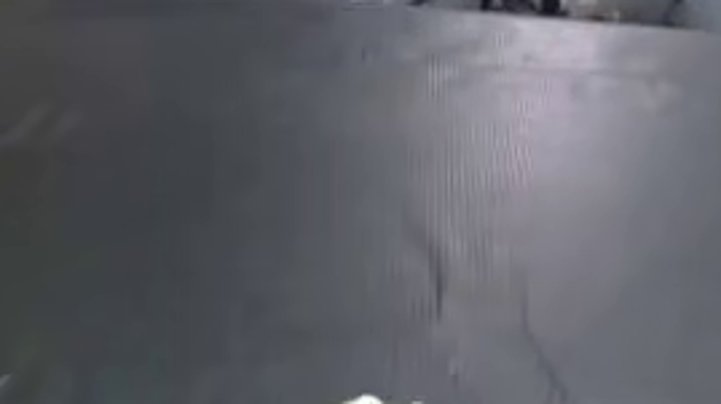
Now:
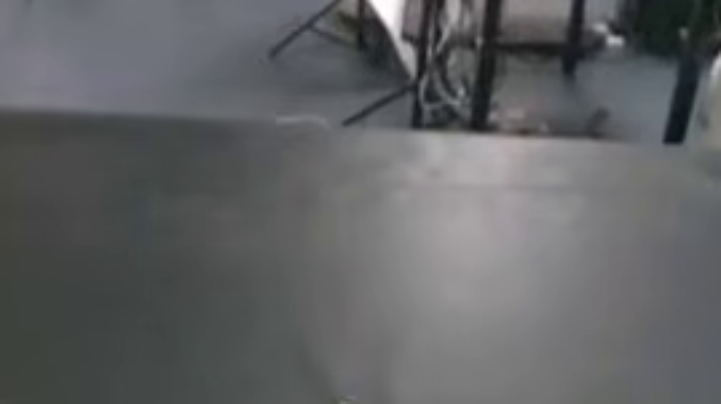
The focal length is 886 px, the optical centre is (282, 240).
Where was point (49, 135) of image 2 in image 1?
[157, 9]
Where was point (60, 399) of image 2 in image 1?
[195, 250]
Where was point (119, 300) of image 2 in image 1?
[238, 166]
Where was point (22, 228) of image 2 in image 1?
[142, 97]
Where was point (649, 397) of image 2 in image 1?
out of view
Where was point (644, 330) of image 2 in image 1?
out of view
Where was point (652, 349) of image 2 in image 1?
out of view
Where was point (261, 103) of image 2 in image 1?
out of view
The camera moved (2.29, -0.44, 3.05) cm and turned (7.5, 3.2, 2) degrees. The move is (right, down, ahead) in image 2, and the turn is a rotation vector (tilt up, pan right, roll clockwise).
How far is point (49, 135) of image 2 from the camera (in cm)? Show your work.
Match in image 1: (157, 9)
Lens distortion: small
Corrected for the turn = (157, 9) rotated by (-7.5, -3.2, -2) degrees = (104, 133)
Shift in x = 104 − 49 = 55 px
Pixels from centre = 104 − 282 = -178 px
Depth = (focal length × move right − pixels from centre × move ahead) ÷ shift = (886 × 2.29 − (-178) × 3.05) ÷ 55 = (2028.94 − (-542.9)) ÷ 55 = 2571.84 ÷ 55 = 46.8 cm
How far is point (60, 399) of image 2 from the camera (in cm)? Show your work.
Match in image 1: (195, 250)
Lens distortion: small
Corrected for the turn = (195, 250) rotated by (-7.5, -3.2, -2) degrees = (146, 371)
Shift in x = 146 − 60 = 86 px
Pixels from centre = 146 − 282 = -136 px
Depth = (focal length × move right − pixels from centre × move ahead) ÷ shift = (886 × 2.29 − (-136) × 3.05) ÷ 86 = (2028.94 − (-414.8)) ÷ 86 = 2443.74 ÷ 86 = 28.4 cm
